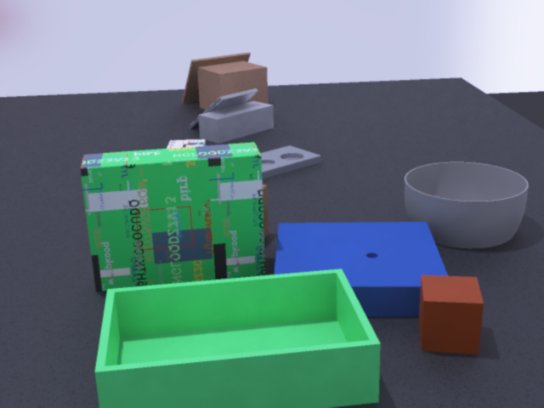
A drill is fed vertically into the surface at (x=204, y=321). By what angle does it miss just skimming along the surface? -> 0 degrees
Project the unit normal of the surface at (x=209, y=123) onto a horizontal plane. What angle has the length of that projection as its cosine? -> 0 degrees
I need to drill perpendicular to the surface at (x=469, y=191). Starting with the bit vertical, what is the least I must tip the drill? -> 79 degrees
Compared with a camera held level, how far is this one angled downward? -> 21 degrees
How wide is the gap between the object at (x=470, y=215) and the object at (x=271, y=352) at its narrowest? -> 18 cm
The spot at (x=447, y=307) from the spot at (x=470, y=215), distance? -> 20 cm
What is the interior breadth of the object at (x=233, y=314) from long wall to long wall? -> 11 cm
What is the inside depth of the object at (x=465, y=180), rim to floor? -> 5 cm
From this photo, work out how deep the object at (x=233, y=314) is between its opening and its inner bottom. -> 4 cm
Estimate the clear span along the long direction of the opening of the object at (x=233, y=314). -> 18 cm
